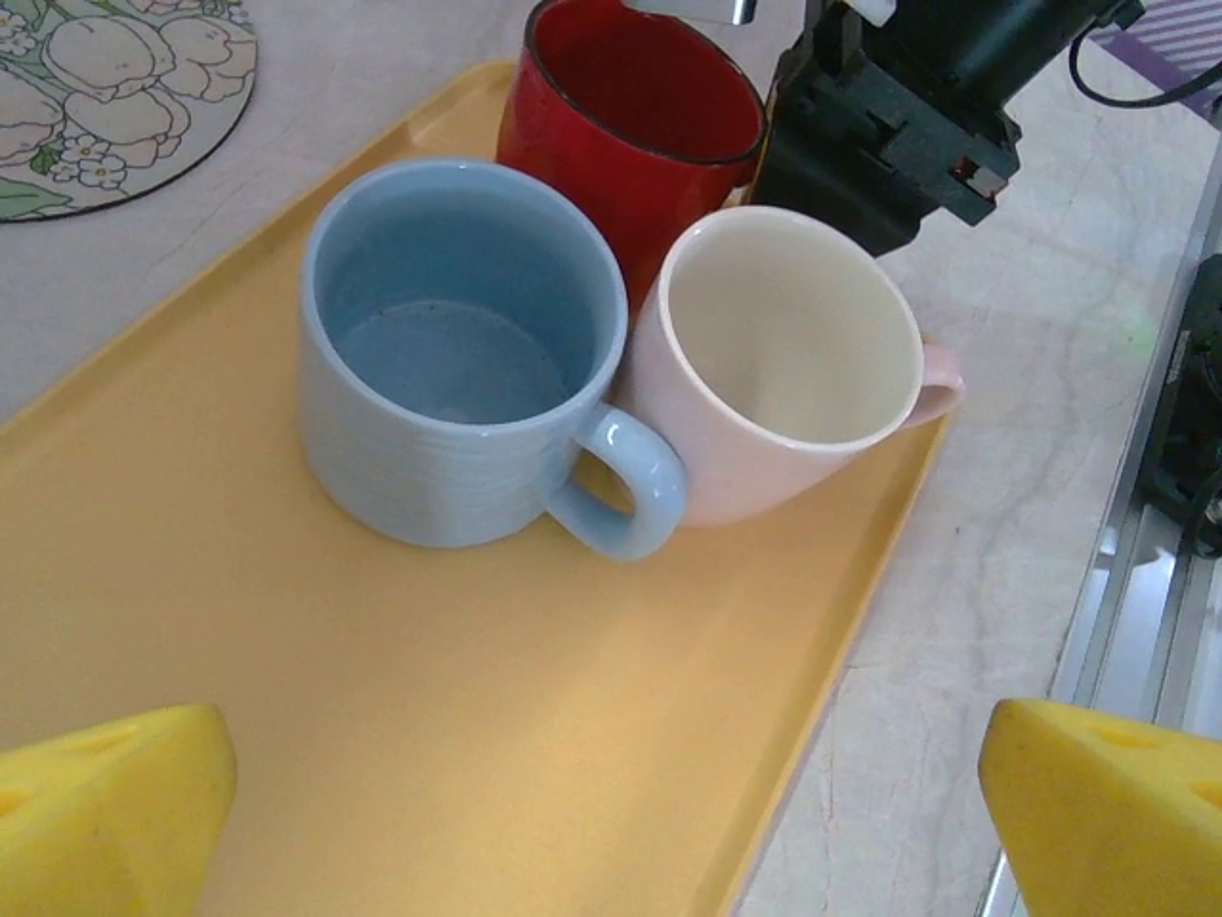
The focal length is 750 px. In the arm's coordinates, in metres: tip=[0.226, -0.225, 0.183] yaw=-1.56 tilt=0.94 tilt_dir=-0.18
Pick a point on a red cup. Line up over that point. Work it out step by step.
Red cup: pixel (640, 106)
Where the gripper would land: (473, 796)
Error right in the picture ≈ 0.037 m
Error up in the picture ≈ 0.232 m
Picture right, in the arm's axes = (cos(yaw), sin(yaw)) = (cos(-1.56), sin(-1.56)) = (0.011, -1.000)
Picture up, in the arm's axes = (-sin(yaw), cos(yaw)) = (1.000, 0.011)
Move = error right * picture right + error up * picture up = 0.037 * (0.011, -1.000) + 0.232 * (1.000, 0.011) = (0.232, -0.034) m
Goal = tip + move = (0.226, -0.225) + (0.232, -0.034) = (0.458, -0.259) m
Length of the move = sqrt(0.232^2 + (-0.034)^2) = 0.234 m
Lined up to begin with (within 0.02 m)? 0.234 >= 0.02, so no
